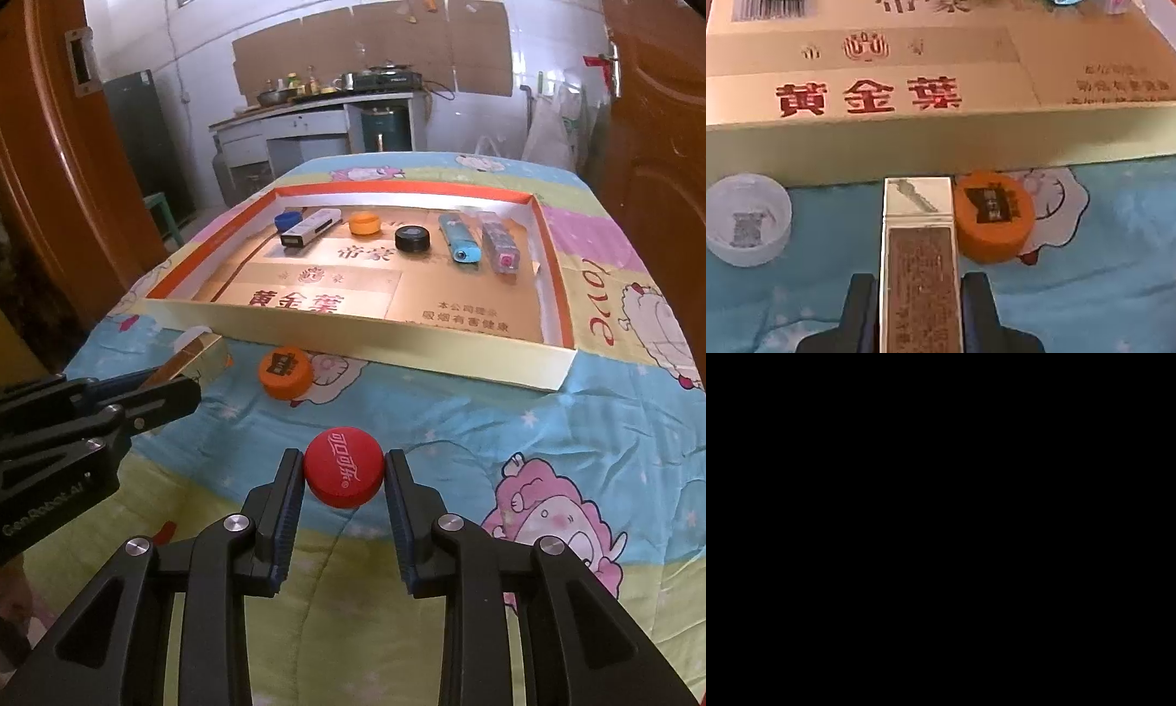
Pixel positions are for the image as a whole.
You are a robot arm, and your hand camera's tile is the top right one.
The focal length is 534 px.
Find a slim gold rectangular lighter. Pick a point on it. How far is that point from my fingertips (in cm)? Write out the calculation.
Where the fingertips would meet: at (921, 291), depth ≈ 13.1 cm
Slim gold rectangular lighter: at (919, 292), depth ≈ 11.3 cm
Forward = object depth - fingertip depth = 11.3 - 13.1 = -1.8 cm
Right of the fingertips ≈ 0.0 cm
Down from the fingertips ≈ -0.4 cm
Straight-line distance = √(forward² + right² + down²) = √((-1.8)² + 0.0² + (-0.4)²) = 1.8 cm
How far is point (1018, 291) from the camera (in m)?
0.166
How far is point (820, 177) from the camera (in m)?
0.181
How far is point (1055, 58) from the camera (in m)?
0.251
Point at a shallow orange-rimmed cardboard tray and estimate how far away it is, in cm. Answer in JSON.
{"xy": [928, 145], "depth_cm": 17.9}
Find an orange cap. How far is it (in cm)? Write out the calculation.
Position in the image: (995, 216)
Edges: (991, 172), (998, 262)
Span in the image = √((998 - 991)² + (262 - 172)²) = 90 px
True span ≈ 3.1 cm
Distance = focal length × true span / span in the image = 534 × 3.1 / 90 = 18.4 cm
